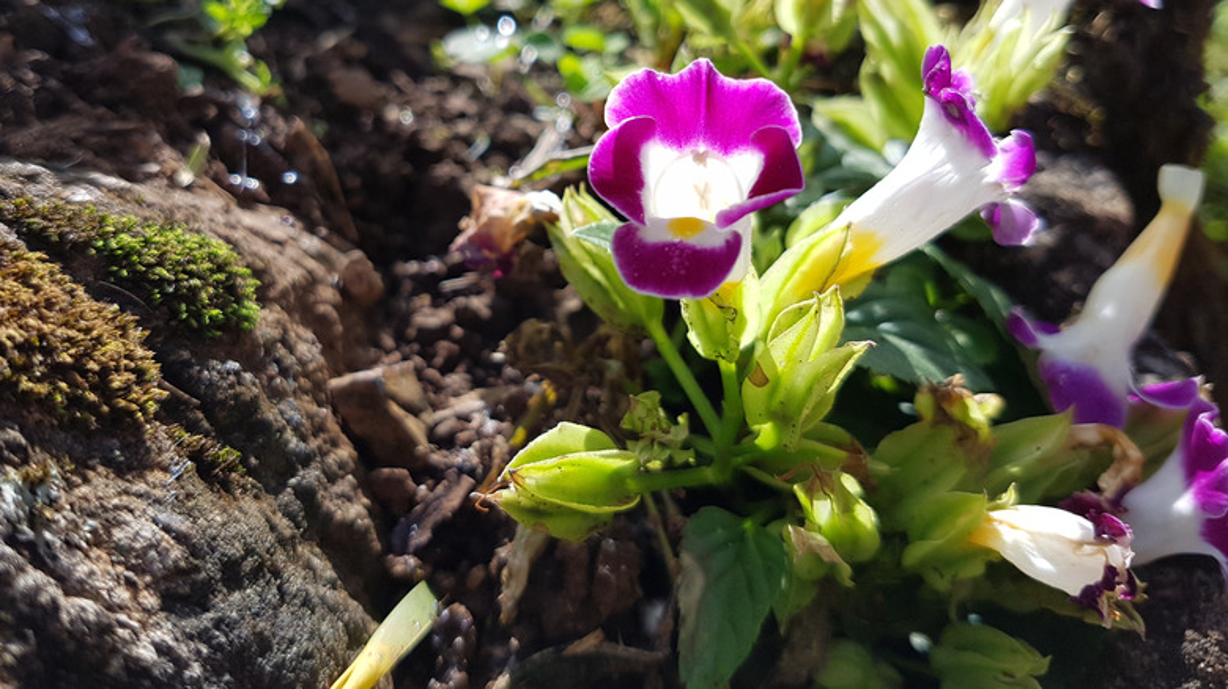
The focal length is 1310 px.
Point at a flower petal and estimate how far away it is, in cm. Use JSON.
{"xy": [702, 107], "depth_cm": 13.5}
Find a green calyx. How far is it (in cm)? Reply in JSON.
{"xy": [798, 370], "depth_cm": 14.2}
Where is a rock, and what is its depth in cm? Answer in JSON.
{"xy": [378, 417], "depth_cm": 16.4}
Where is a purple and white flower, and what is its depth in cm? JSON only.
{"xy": [1115, 313], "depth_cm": 16.5}
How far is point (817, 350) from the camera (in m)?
0.141
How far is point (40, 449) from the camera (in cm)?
13.1
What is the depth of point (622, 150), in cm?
13.1
